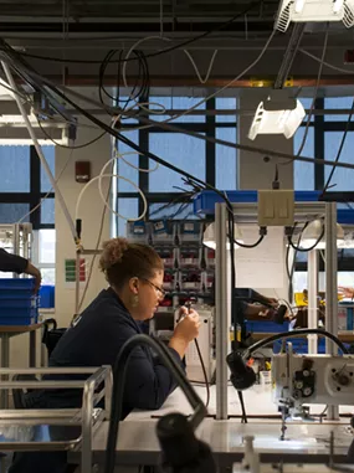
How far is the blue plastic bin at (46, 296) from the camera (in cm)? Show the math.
Edge pixels: (46, 284), (46, 309)
Real span: about 23.8 cm
Apparent span = 309 - 284 = 25 px
Focal length: about 650 px
Distance from the camera = focal length * real span / apparent span = 650 * 23.8 / 25 = 618.8 cm
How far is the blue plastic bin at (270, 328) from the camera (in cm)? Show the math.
Edge pixels: (246, 326), (290, 328)
Real span: about 28.2 cm
Apparent span = sqrt((290 - 246)^2 + (328 - 326)^2) = 44 px
Distance from the camera = focal length * real span / apparent span = 650 * 28.2 / 44 = 416.6 cm
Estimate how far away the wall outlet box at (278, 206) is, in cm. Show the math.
Edge pixels: (257, 207), (294, 207)
Real span: about 12.1 cm
Apparent span = 294 - 257 = 37 px
Distance from the camera = focal length * real span / apparent span = 650 * 12.1 / 37 = 212.6 cm
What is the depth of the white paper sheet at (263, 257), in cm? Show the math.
Edge pixels: (256, 224), (256, 289)
Real span: about 27.1 cm
Apparent span = 289 - 224 = 65 px
Distance from the camera = focal length * real span / apparent span = 650 * 27.1 / 65 = 271.0 cm
